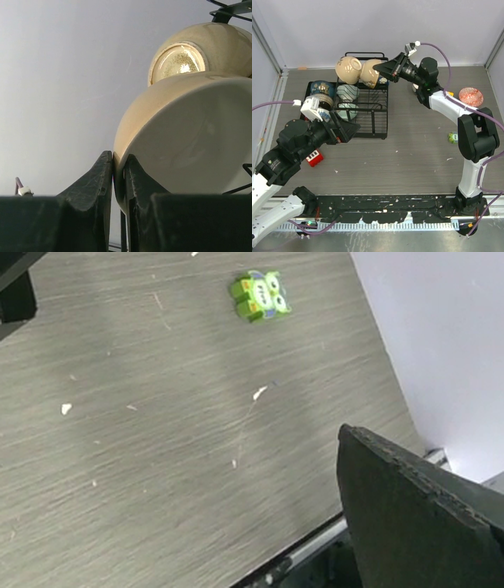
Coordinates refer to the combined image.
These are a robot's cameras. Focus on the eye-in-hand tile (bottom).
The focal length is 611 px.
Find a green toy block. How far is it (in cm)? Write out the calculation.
Position in the image: (261, 294)
Endpoints: (250, 270), (266, 318)
Span in pixels = √((266 - 250)² + (318 - 270)²) = 51 px
True span ≈ 5.5 cm
Distance from the camera = focal length × true span / span in pixels = 611 × 5.5 / 51 = 65.9 cm
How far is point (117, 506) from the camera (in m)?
0.486
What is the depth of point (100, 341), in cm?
52.2
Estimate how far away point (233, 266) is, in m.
0.668
